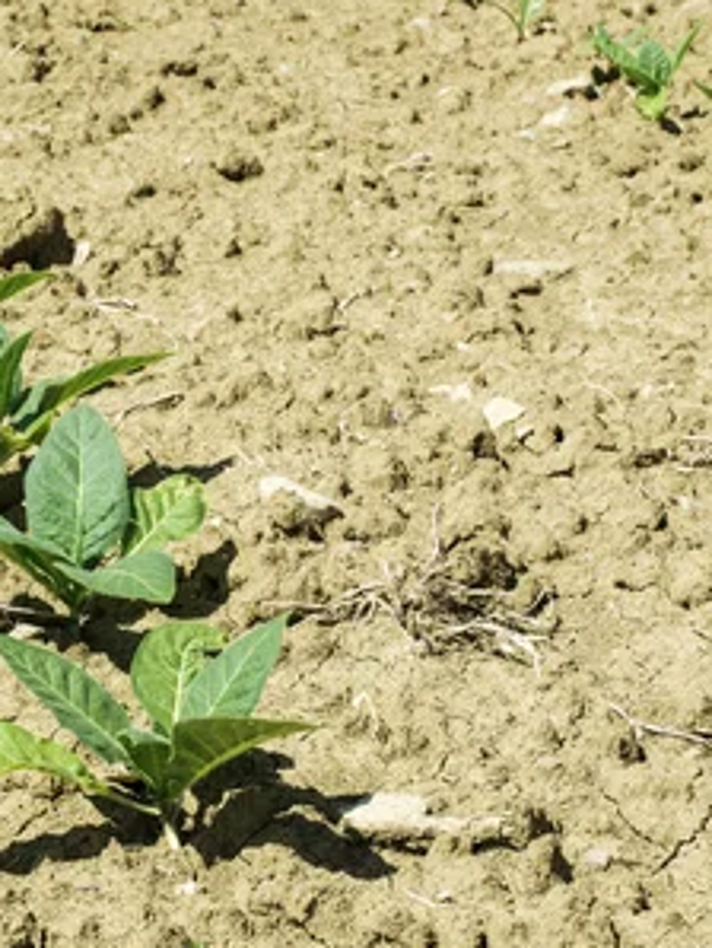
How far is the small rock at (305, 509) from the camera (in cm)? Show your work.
Edges: (260, 478), (341, 518)
Real size ≈ 15.0 cm
Size in pixels = √((341 - 260)² + (518 - 478)²) = 90 px
Focal length ≈ 1760 px
Depth = focal length × real size / size in pixels = 1760 × 15.0 / 90 = 293.3 cm
